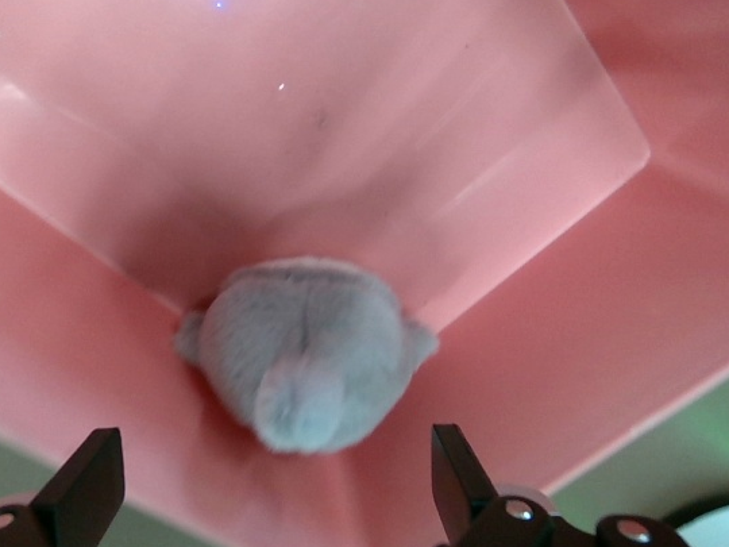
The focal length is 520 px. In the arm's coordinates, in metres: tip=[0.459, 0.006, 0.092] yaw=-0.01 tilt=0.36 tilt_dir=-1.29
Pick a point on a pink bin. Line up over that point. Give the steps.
Pink bin: pixel (481, 110)
Where the gripper would land: (274, 391)
Gap right in the image ≈ 0.098 m
Gap up in the image ≈ 0.077 m
Image right, in the arm's axes = (cos(yaw), sin(yaw)) = (cos(-0.01), sin(-0.01)) = (1.000, -0.010)
Image up, in the arm's axes = (-sin(yaw), cos(yaw)) = (0.010, 1.000)
Move = gap right × image right + gap up × image up = 0.098 × (1.000, -0.010) + 0.077 × (0.010, 1.000) = (0.099, 0.076) m
Goal = tip + move = (0.459, 0.006) + (0.099, 0.076) = (0.558, 0.082) m
Distance to move = √(0.099² + 0.076²) = 0.125 m
Already lined up (within 0.02 m)? 0.125 ≥ 0.02, so no
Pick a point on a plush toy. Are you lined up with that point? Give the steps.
Plush toy: pixel (307, 349)
Where the gripper would land: (274, 391)
Gap right in the image ≈ 0.013 m
Gap up in the image ≈ 0.005 m
Image right, in the arm's axes = (cos(yaw), sin(yaw)) = (cos(-0.01), sin(-0.01)) = (1.000, -0.010)
Image up, in the arm's axes = (-sin(yaw), cos(yaw)) = (0.010, 1.000)
Move = gap right × image right + gap up × image up = 0.013 × (1.000, -0.010) + 0.005 × (0.010, 1.000) = (0.013, 0.005) m
Goal = tip + move = (0.459, 0.006) + (0.013, 0.005) = (0.472, 0.011) m
Distance to move = √(0.013² + 0.005²) = 0.014 m
Lined up (within 0.02 m)? 0.014 < 0.02, so yes
